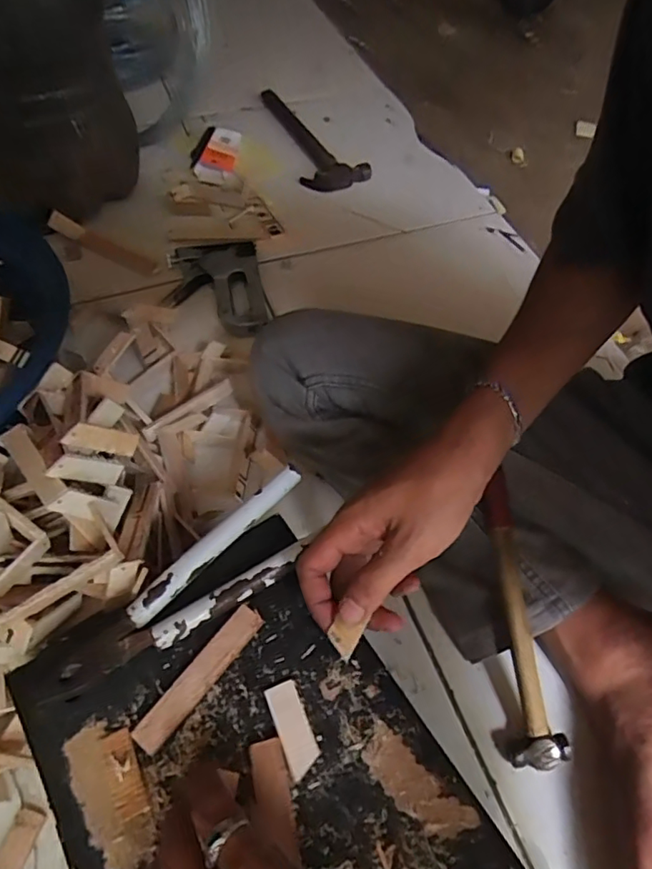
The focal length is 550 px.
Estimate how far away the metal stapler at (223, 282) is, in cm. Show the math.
Opposite edges: (170, 301), (268, 301)
Actual size across the line of sight ≈ 12.4 cm
Apparent size = 268 − 170 = 98 px
Distance from the camera = focal length × actual size / apparent size = 550 × 12.4 / 98 = 69.6 cm
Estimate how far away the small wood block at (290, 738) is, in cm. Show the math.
Opposite edges: (279, 683), (308, 771)
Actual size across the line of sight ≈ 5.6 cm
Apparent size = √((308 − 279)² + (771 − 683)²) = 93 px
Distance from the camera = focal length × actual size / apparent size = 550 × 5.6 / 93 = 33.1 cm
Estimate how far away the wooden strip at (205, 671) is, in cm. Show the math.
Opposite edges: (256, 611), (139, 747)
Actual size across the line of sight ≈ 11.2 cm
Apparent size = √((256 − 139)² + (747 − 611)²) = 179 px
Distance from the camera = focal length × actual size / apparent size = 550 × 11.2 / 179 = 34.4 cm
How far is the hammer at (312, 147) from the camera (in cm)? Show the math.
Opposite edges: (259, 96), (369, 179)
Actual size across the line of sight ≈ 22.6 cm
Apparent size = √((369 − 259)² + (179 − 96)²) = 138 px
Distance from the camera = focal length × actual size / apparent size = 550 × 22.6 / 138 = 90.1 cm
